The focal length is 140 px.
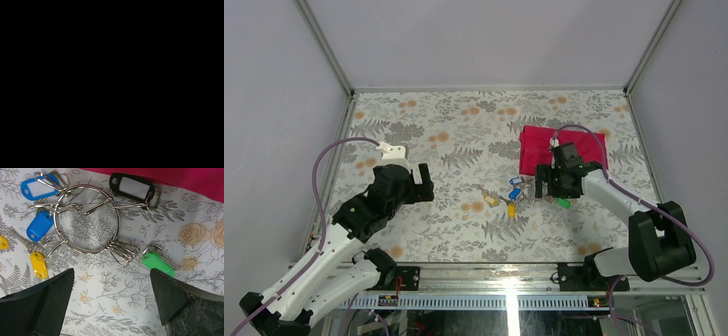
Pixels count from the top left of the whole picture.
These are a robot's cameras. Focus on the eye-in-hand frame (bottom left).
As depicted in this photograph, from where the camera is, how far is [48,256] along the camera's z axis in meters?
0.20

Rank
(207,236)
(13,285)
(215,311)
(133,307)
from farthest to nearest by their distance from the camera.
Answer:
(13,285) → (133,307) → (207,236) → (215,311)

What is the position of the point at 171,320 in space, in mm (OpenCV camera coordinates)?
(42, 48, 97)

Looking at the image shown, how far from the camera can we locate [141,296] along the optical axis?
0.21 metres

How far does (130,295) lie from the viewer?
0.21 meters

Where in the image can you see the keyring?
(118,220)

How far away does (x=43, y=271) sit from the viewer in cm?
21.2

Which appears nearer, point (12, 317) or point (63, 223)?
point (12, 317)

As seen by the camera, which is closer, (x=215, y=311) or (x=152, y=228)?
(x=215, y=311)

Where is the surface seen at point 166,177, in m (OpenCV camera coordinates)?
(0.047, -0.068, 0.120)

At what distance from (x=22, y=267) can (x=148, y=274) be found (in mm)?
199

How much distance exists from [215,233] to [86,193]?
0.497 feet

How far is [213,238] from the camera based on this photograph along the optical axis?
0.15 meters

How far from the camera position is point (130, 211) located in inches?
6.18

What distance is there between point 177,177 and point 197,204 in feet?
0.15

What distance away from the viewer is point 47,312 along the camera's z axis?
9.0 cm

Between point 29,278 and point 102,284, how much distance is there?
12.7 centimetres

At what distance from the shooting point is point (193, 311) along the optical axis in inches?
2.78
